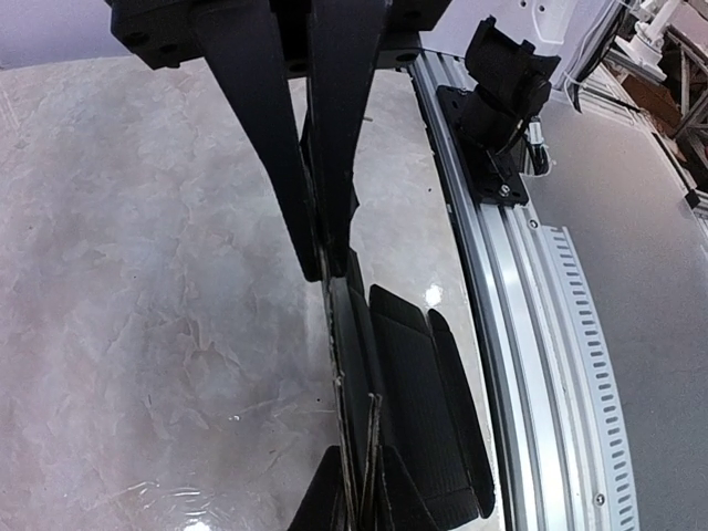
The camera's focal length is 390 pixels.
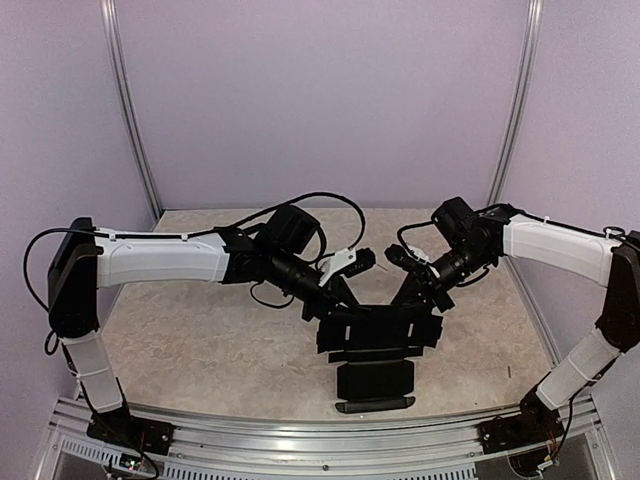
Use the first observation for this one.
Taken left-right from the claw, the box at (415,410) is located four centimetres to the right.
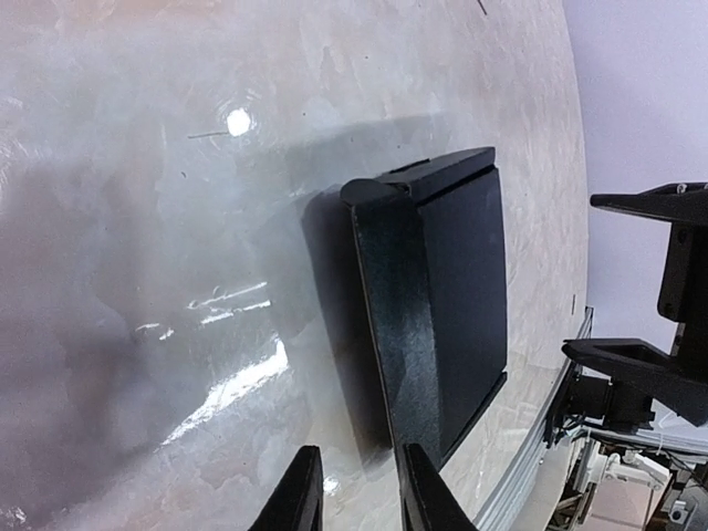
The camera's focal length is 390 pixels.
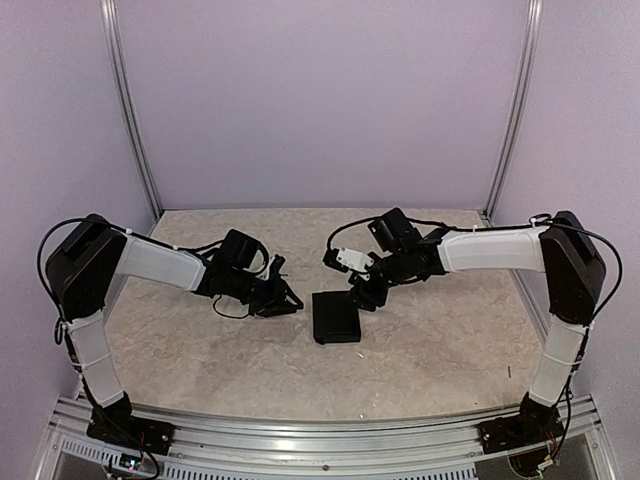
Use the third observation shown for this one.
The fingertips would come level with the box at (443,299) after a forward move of six centimetres.
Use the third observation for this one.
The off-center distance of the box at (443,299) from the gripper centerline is three centimetres to the right.
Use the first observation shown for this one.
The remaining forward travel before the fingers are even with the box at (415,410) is ten centimetres.
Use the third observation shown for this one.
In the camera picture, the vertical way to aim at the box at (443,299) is up.
